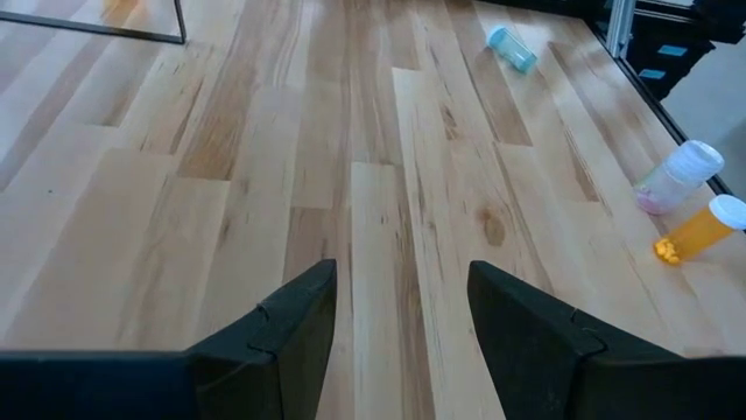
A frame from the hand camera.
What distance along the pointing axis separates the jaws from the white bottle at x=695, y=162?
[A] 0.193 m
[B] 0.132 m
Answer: A
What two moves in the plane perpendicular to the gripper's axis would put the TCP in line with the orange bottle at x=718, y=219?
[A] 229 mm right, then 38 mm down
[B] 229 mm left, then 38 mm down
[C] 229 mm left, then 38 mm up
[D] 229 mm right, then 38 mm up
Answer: A
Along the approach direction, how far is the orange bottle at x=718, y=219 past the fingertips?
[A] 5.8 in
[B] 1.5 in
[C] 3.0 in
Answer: A
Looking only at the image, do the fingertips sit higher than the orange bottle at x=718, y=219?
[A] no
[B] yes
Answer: A
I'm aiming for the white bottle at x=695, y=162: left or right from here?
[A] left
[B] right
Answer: B
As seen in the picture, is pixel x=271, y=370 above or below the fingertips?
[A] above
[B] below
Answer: B
